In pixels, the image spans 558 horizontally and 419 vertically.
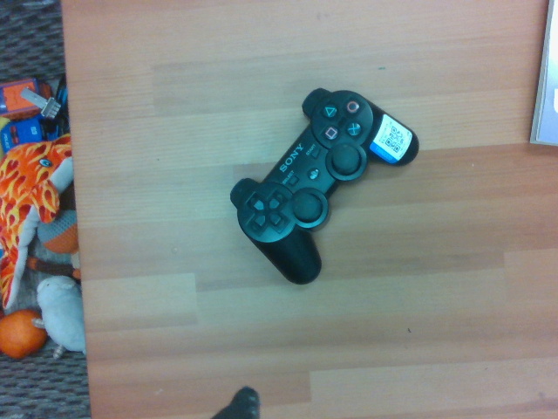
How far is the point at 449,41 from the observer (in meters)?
0.424

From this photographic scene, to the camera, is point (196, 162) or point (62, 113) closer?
point (196, 162)

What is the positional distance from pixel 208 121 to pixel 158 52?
0.069 m

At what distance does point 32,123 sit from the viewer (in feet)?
2.819

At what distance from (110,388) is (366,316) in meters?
0.216

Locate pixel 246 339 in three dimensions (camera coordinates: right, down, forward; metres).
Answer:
(-0.028, 0.109, 0.430)

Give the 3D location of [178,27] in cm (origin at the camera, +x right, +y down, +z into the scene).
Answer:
(-8.3, -14.4, 43.3)

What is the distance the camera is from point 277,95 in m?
0.430

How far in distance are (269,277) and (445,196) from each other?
0.507 ft

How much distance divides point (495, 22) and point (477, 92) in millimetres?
57

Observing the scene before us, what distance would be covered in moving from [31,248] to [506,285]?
2.427ft

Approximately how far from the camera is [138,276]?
1.423ft

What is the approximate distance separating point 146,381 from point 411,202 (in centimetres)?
25.7

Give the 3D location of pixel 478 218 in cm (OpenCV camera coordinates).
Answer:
(15.7, 1.2, 42.3)

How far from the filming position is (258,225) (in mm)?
388

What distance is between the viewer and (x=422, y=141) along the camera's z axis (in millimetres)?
424

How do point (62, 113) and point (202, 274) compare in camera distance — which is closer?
point (202, 274)

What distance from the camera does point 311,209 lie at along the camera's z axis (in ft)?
1.255

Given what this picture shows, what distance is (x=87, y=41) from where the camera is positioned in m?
0.436

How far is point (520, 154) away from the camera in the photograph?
0.422 m

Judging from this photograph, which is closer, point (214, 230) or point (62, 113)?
point (214, 230)
